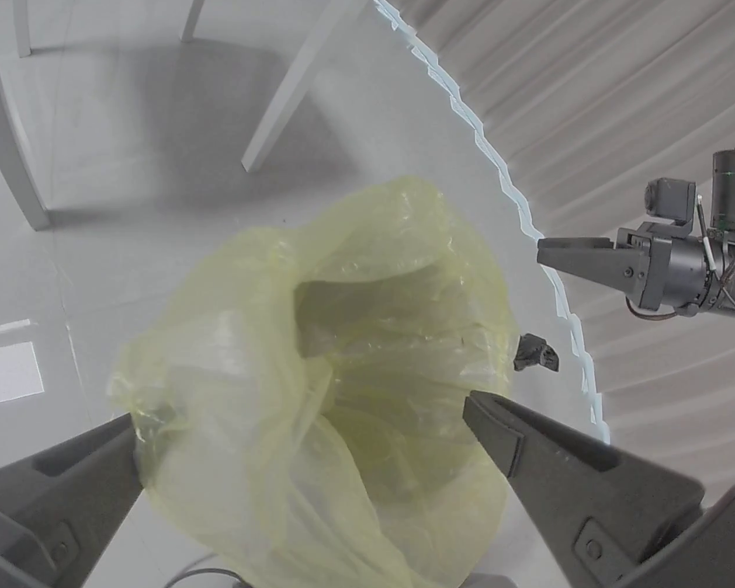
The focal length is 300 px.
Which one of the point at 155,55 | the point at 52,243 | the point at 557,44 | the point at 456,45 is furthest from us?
the point at 456,45

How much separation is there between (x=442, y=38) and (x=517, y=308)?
1308 mm

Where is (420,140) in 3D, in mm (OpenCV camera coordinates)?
(179, -470, 872)

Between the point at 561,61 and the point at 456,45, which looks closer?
the point at 561,61

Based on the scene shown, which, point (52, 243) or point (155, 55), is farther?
point (155, 55)

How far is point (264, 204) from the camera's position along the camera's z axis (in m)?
0.462

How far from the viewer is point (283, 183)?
497 mm

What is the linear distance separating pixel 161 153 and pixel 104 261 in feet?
0.640

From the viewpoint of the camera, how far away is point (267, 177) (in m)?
0.479

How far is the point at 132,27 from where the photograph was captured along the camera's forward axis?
13.91 inches

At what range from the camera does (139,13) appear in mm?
366

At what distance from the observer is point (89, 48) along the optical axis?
11.45 inches

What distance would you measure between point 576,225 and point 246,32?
135.8 cm

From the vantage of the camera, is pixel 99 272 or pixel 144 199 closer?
pixel 99 272

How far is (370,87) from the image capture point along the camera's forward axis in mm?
807

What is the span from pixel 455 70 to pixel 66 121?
5.033 feet

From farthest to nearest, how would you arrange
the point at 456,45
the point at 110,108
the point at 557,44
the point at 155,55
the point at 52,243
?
the point at 456,45, the point at 557,44, the point at 155,55, the point at 110,108, the point at 52,243

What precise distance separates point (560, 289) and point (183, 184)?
1.407 metres

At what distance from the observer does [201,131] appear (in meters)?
0.416

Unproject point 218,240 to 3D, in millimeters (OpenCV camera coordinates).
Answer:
(-215, -75, 400)

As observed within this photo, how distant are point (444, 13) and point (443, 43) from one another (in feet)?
0.504

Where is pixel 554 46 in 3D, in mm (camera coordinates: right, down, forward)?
(818, -961, 901)

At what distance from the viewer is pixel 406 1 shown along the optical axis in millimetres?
1180
